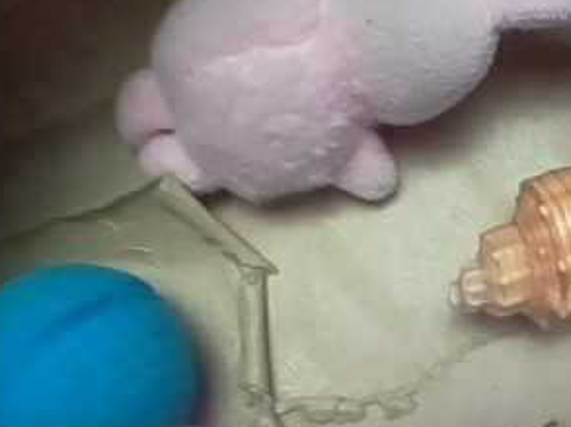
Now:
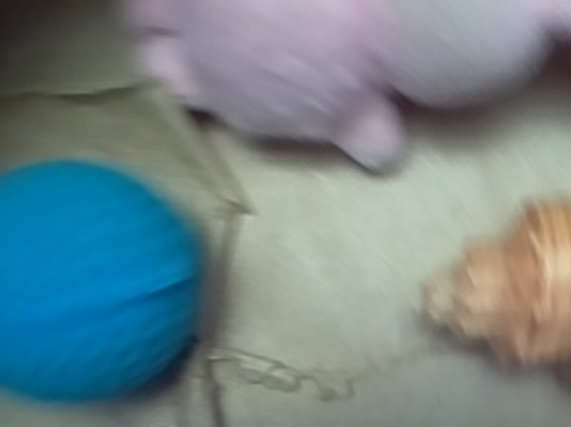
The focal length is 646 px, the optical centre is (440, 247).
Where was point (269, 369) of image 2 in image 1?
[335, 406]
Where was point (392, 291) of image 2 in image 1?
[425, 301]
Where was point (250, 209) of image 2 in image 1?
[274, 269]
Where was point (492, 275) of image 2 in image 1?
[512, 249]
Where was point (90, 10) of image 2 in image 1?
[86, 132]
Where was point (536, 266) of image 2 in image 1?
[548, 228]
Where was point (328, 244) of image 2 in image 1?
[355, 277]
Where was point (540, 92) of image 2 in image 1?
[502, 93]
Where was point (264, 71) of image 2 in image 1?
[262, 134]
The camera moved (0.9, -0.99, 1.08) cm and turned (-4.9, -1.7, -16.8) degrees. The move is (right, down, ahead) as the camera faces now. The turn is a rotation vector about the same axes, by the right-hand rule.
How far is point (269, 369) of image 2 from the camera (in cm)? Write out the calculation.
In image 1: (335, 406)
Lens distortion: small
Without the rotation = (335, 406) rotated by (4.9, 1.7, 16.8) degrees = (323, 315)
Shift in x = 323 - 269 = 54 px
Pixels from centre = 323 - 440 = -117 px
Depth = (focal length · move right - pixels from centre · move ahead) / shift = (646 · 0.9 - (-117) · 1.08) / 54 = (581.4 - (-126.36)) / 54 = 707.76 / 54 = 13.1 cm
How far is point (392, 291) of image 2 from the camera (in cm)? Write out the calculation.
In image 1: (425, 301)
Lens distortion: small
Without the rotation = (425, 301) rotated by (4.9, 1.7, 16.8) degrees = (437, 243)
Shift in y = 243 - 291 = -48 px
Pixels from centre = 243 - 247 = -4 px
Depth = (focal length · move down - pixels from centre · move ahead) / shift = (646 · (-0.99) - (-4) · 1.08) / (-48) = (-639.54 - (-4.32)) / (-48) = -635.22 / (-48) = 13.2 cm
